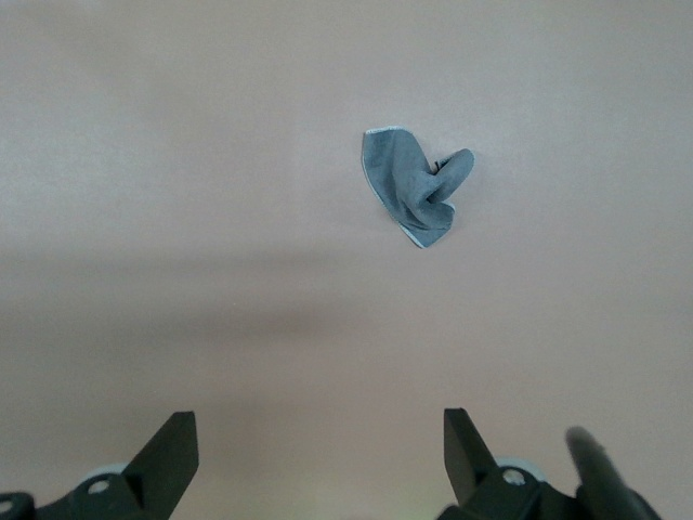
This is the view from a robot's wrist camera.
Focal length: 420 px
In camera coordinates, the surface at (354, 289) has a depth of 631mm.
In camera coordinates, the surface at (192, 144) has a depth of 602mm.
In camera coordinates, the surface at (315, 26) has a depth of 572mm.
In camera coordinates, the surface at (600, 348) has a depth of 636mm.
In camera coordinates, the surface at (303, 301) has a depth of 635mm.
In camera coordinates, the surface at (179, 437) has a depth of 134mm.
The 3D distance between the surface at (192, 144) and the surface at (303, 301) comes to 280mm.
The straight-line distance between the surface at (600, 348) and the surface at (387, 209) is 391mm.
